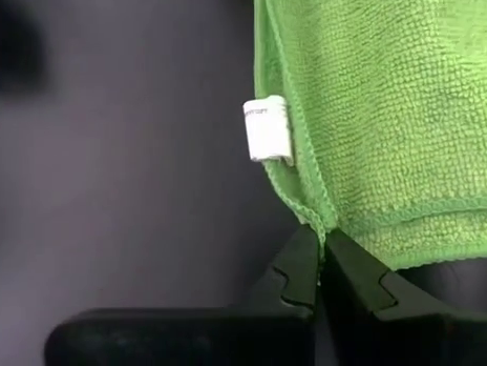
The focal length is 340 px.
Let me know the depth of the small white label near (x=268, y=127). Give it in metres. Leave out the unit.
0.120

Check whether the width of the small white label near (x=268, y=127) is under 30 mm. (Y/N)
Y

